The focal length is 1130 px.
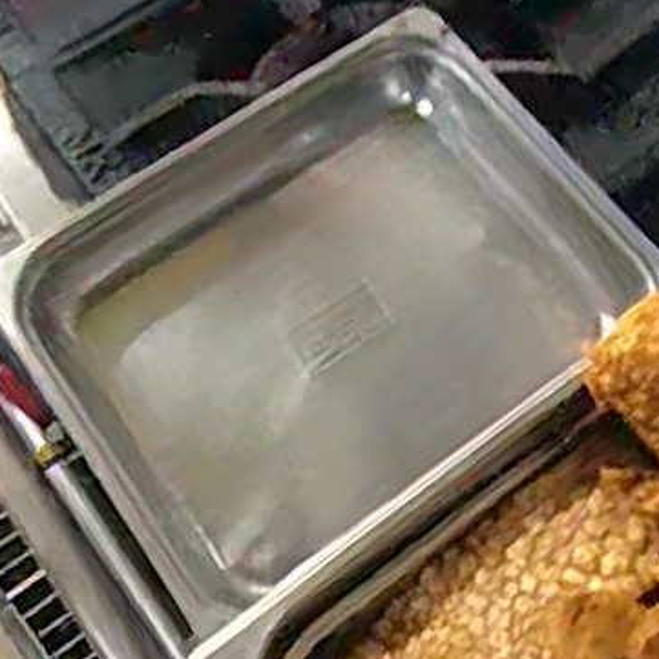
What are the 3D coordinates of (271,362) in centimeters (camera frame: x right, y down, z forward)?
(-3.5, 1.9, 67.0)

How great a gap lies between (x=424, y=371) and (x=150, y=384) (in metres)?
0.161

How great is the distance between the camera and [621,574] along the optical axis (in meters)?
0.528

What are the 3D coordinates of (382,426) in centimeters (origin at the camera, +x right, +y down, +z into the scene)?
(3.1, 5.6, 66.3)

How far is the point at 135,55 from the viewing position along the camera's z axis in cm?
78.0

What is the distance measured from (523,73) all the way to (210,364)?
292mm

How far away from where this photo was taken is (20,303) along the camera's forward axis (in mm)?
635

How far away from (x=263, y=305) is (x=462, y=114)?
172mm

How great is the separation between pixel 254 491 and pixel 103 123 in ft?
0.919

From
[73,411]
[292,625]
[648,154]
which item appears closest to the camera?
[292,625]

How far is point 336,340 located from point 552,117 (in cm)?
22.7

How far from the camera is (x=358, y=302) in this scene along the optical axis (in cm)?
68.5

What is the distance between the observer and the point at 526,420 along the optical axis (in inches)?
21.56

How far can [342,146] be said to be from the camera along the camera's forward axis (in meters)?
0.698

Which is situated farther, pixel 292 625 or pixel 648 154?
pixel 648 154

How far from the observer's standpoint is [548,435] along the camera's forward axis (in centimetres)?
57.8

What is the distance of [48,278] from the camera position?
2.108ft

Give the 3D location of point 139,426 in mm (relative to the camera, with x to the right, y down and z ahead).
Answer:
(-108, 55, 646)

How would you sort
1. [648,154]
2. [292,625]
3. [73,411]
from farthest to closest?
[648,154], [73,411], [292,625]

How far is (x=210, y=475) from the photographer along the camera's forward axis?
2.107 ft

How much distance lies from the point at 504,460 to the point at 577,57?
32.8 cm

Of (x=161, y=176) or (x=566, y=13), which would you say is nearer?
(x=161, y=176)
